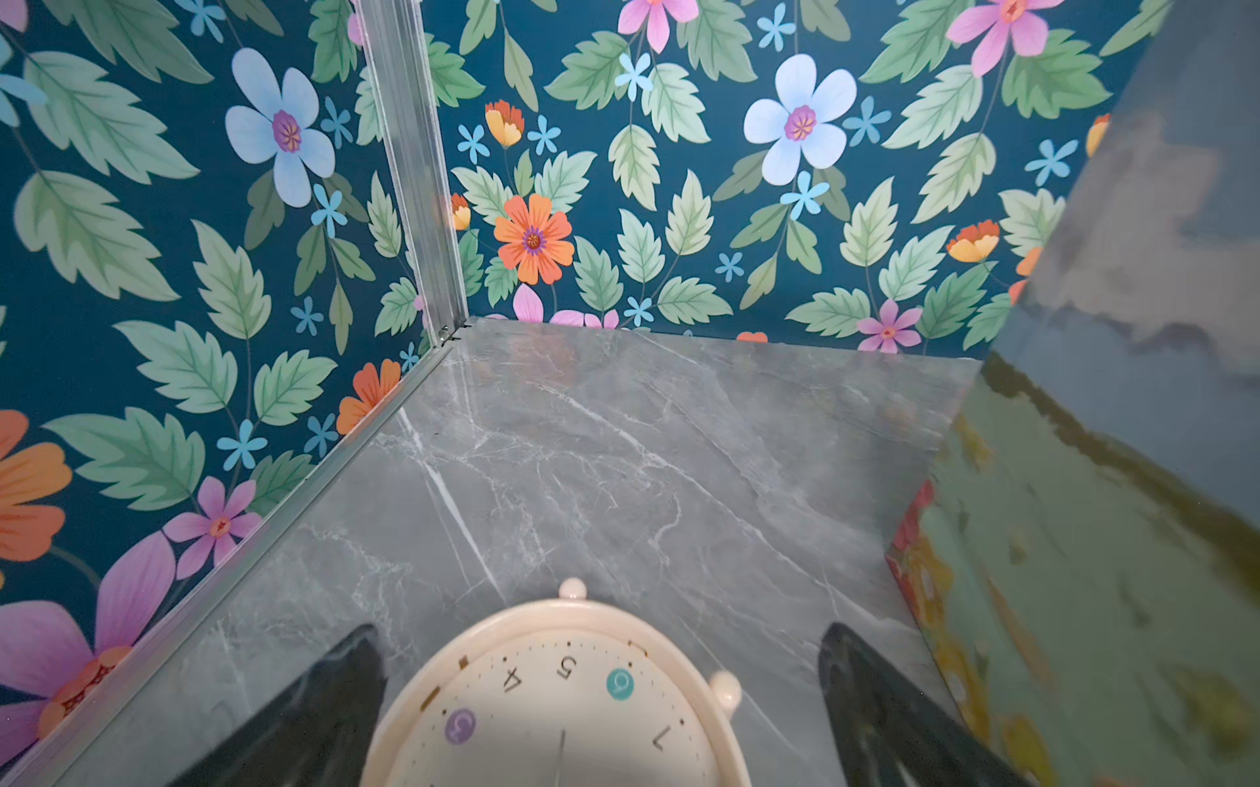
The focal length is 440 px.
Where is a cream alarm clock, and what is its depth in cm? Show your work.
Location: (562, 695)
Edges: (409, 682), (737, 682)
Size in the image = 737 - 409 = 328 px
True size ≈ 11.8 cm
Depth = focal length * true size / size in the image = 440 * 11.8 / 328 = 15.8 cm
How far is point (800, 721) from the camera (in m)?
0.180
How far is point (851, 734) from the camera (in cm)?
8.3
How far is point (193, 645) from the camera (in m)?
0.202
